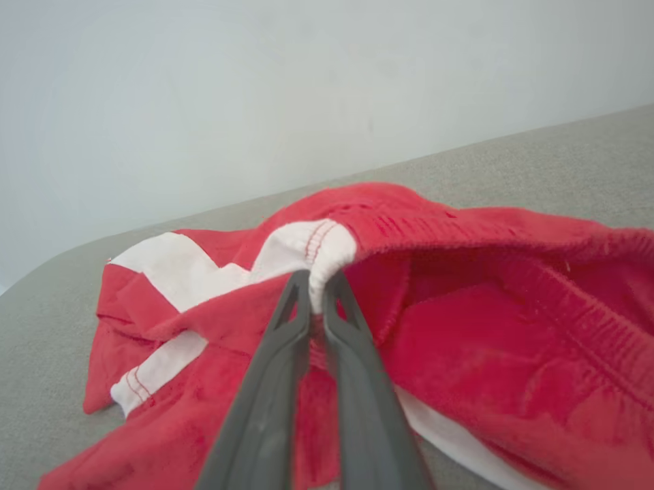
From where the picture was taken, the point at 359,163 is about 51.4 cm away.
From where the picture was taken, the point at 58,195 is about 66.7 cm away.
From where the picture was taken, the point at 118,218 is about 66.9 cm away.
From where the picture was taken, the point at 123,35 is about 48.1 cm away.
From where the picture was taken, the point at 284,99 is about 48.6 cm away.
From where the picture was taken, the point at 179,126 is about 53.8 cm away.
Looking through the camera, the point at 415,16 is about 40.5 cm away.
